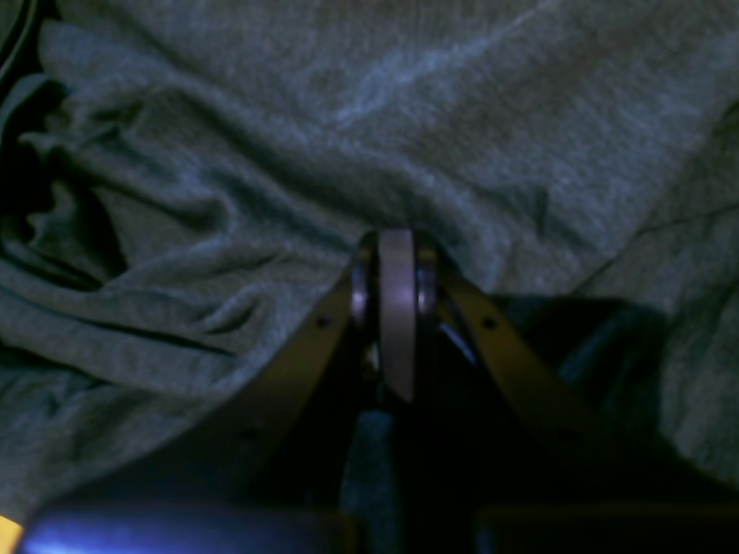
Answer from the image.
Along the viewing direction, how far away is point (402,258)?
[A] 32 millimetres
[B] 91 millimetres
[C] 152 millimetres
[D] 54 millimetres
[B]
the camera and point (187,188) less than 75 millimetres apart?
[A] Yes
[B] No
[B]
Range to point (612,195)?
[A] 252 millimetres
[B] 166 millimetres
[C] 72 millimetres
[D] 109 millimetres
[D]
I'd like the distance from the camera to point (247,265).
[A] 127 millimetres
[B] 202 millimetres
[A]
